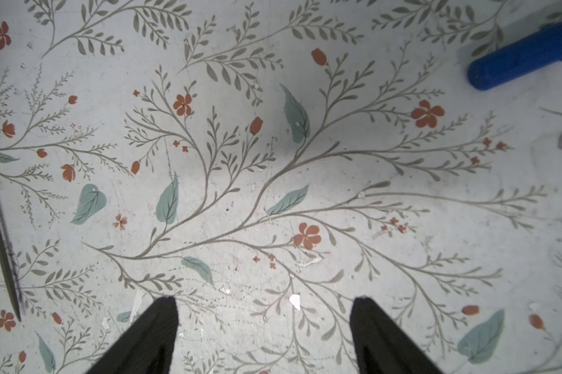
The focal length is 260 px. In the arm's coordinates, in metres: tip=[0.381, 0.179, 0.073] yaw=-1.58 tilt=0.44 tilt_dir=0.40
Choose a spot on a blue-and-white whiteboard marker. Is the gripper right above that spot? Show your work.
Blue-and-white whiteboard marker: pixel (554, 45)
Where the gripper would land: (288, 244)
Gap right in the picture ≈ 0.120 m
Gap up in the picture ≈ 0.099 m
Picture right, in the arm's axes = (cos(yaw), sin(yaw)) = (cos(-1.58), sin(-1.58)) = (-0.009, -1.000)
Picture up, in the arm's axes = (-sin(yaw), cos(yaw)) = (1.000, -0.009)
Move = gap right × picture right + gap up × picture up = 0.120 × (-0.009, -1.000) + 0.099 × (1.000, -0.009) = (0.098, -0.121) m
Target = tip + move = (0.381, 0.179) + (0.098, -0.121) = (0.479, 0.058) m
Length of the move = √(0.098² + (-0.121)²) = 0.156 m
Lined up (within 0.02 m)? 0.156 ≥ 0.02, so no
